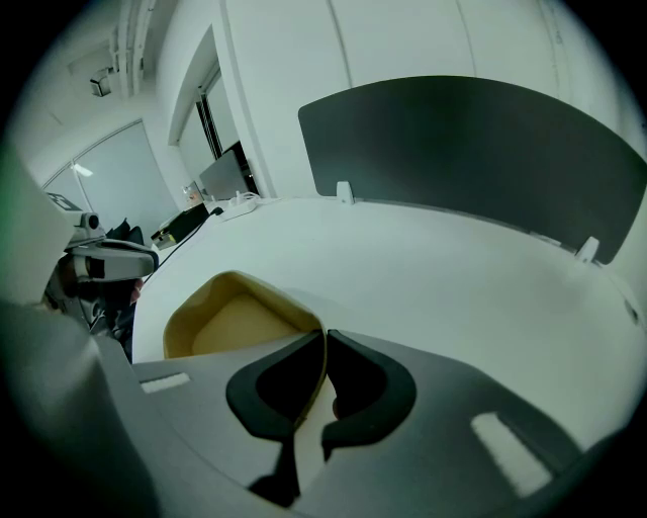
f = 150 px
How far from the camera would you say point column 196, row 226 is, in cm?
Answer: 59.2 centimeters
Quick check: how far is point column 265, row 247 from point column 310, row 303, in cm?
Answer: 17.8 centimeters
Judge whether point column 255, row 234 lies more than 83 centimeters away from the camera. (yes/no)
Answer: no
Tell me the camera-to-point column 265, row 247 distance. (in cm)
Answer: 30.5 centimeters
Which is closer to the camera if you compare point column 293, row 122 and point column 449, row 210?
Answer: point column 449, row 210
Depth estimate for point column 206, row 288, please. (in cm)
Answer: 16.2 centimeters
